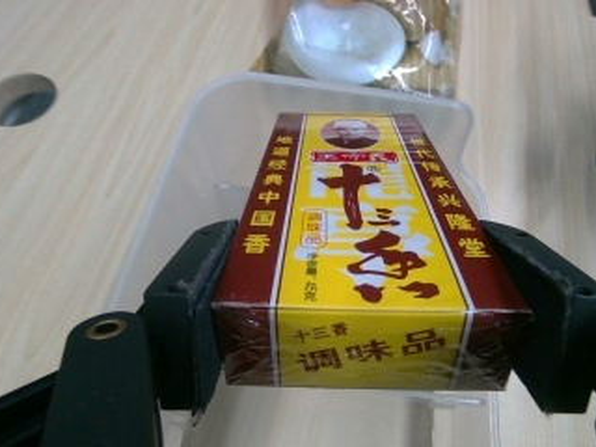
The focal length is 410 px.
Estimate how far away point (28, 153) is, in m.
0.268
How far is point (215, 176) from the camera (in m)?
0.199
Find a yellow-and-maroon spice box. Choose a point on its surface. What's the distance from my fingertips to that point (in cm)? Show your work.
Where the fingertips would meet: at (356, 250), depth ≈ 11.4 cm
Yellow-and-maroon spice box: at (369, 300), depth ≈ 7.4 cm
Forward = object depth − fingertip depth = 7.4 − 11.4 = -4.0 cm
Right of the fingertips ≈ -0.1 cm
Down from the fingertips ≈ 0.7 cm
Distance = √(forward² + right² + down²) = √((-4.0)² + (-0.1)² + 0.7²) = 4.1 cm
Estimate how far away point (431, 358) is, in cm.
7.7
